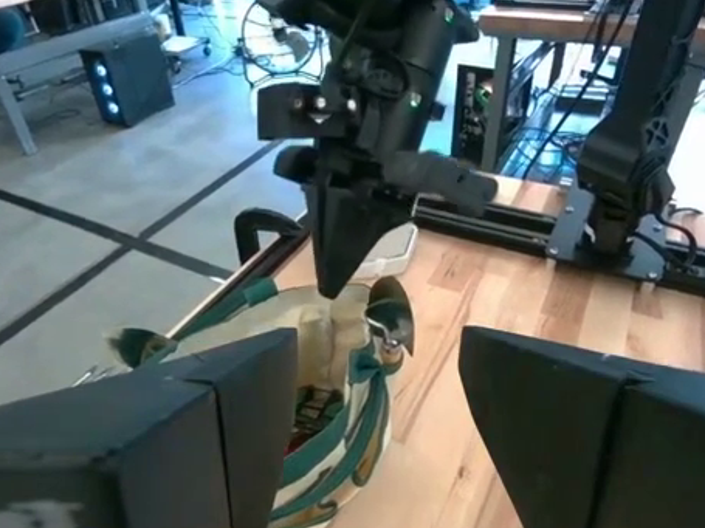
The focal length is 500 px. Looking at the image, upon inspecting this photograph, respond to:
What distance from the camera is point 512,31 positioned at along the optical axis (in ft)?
5.61

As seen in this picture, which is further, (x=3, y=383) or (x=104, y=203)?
(x=104, y=203)

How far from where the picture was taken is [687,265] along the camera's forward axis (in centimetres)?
58.6

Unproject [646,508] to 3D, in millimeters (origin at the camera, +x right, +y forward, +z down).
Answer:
(36, 62, 30)

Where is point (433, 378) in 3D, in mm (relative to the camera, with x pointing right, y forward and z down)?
(79, 501, 114)

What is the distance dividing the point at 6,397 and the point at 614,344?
5.781ft

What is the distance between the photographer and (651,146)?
1.698 ft

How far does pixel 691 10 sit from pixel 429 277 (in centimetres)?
36.1

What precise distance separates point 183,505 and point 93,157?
3.31 metres

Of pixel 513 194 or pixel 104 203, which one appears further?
pixel 104 203

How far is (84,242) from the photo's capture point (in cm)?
222.7

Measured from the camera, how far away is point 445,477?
1.376 feet

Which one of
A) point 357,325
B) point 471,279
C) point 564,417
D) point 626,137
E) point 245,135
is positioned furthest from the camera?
point 245,135

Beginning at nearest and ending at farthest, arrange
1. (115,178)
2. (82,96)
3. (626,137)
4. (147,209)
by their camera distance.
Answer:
(626,137) → (147,209) → (115,178) → (82,96)

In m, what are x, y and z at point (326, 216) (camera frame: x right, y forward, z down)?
(-0.018, 0.327, -0.031)

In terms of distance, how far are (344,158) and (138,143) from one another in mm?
3096

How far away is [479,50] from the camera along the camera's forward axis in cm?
255.9

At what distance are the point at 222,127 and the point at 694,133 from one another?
2.71m

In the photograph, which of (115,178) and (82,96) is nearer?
(115,178)

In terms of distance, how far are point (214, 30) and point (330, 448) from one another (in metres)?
4.96

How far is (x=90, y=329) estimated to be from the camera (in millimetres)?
1795

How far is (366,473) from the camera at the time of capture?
13.19 inches

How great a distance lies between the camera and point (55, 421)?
49mm
